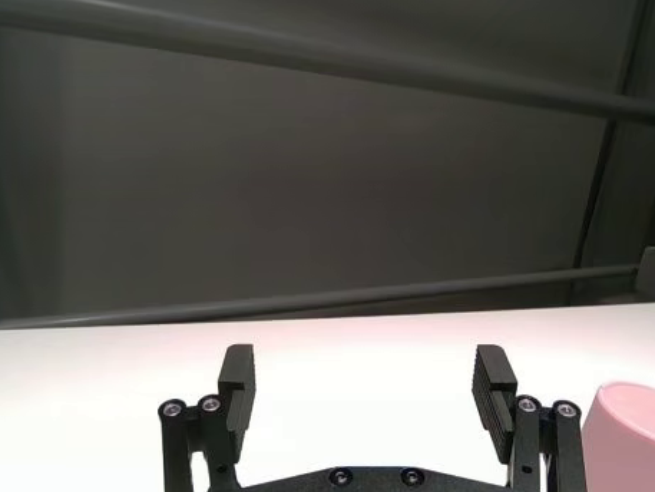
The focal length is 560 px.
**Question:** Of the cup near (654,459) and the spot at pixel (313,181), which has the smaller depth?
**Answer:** The cup near (654,459).

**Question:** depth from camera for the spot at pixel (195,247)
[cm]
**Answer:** Close to 90.9 centimeters.

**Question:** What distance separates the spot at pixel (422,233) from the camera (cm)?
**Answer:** Somewhere near 115.1 centimeters.

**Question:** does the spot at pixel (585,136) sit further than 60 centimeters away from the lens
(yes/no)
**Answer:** Yes

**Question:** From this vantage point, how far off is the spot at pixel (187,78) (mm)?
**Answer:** I'd estimate 809 millimeters.

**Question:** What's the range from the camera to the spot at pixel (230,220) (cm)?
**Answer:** It's roughly 92.3 centimeters from the lens.

